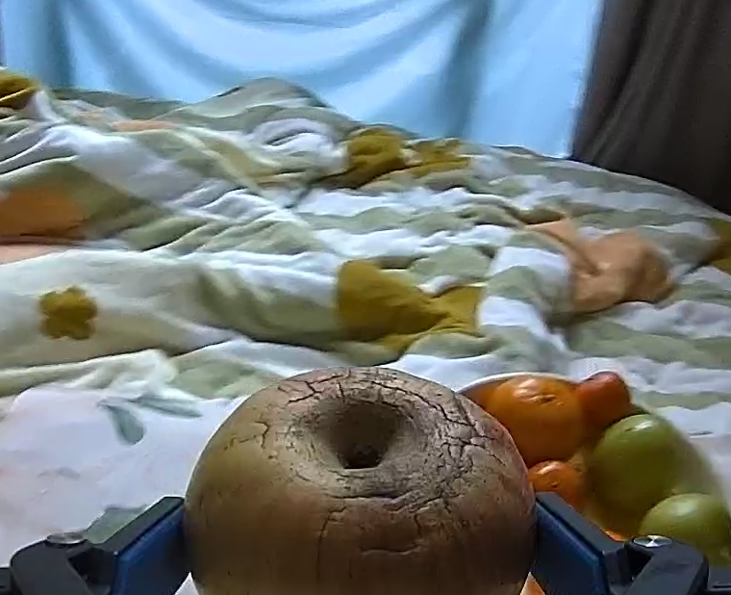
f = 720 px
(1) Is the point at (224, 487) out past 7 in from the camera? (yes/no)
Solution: No
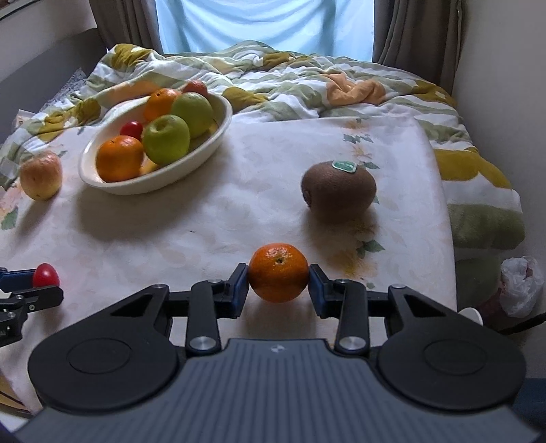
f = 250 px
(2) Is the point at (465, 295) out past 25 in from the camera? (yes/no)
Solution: No
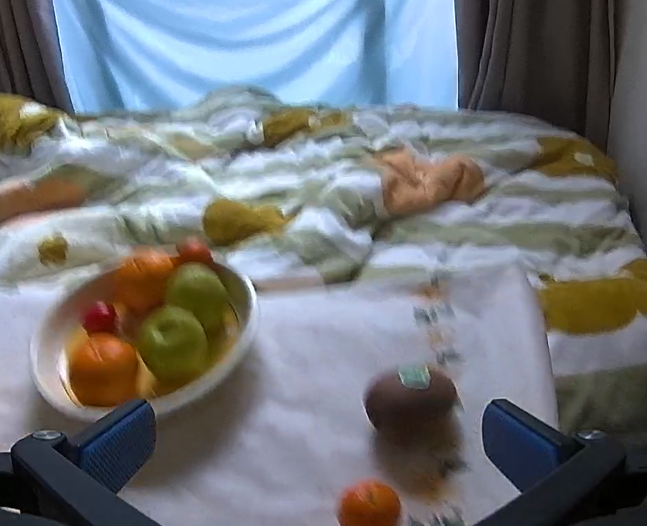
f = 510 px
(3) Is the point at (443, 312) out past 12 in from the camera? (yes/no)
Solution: Yes
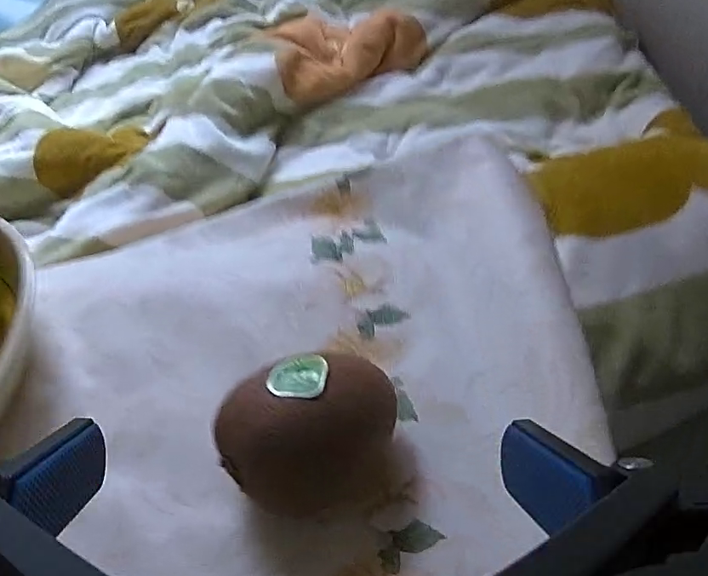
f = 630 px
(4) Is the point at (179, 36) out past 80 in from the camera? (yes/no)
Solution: No
